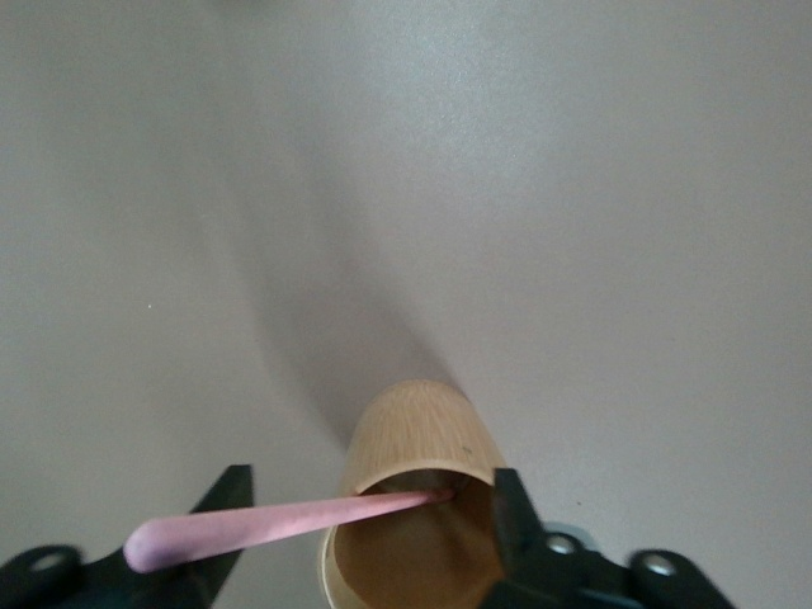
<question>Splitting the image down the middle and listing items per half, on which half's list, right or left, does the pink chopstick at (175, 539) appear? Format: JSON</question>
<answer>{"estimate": "left"}</answer>
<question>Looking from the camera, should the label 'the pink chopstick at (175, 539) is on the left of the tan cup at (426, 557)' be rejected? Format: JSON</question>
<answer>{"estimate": "no"}</answer>
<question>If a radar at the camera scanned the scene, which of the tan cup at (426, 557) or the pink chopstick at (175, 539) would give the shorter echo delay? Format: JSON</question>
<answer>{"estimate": "the pink chopstick"}</answer>
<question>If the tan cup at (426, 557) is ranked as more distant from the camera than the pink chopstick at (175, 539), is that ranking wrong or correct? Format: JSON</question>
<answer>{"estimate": "correct"}</answer>
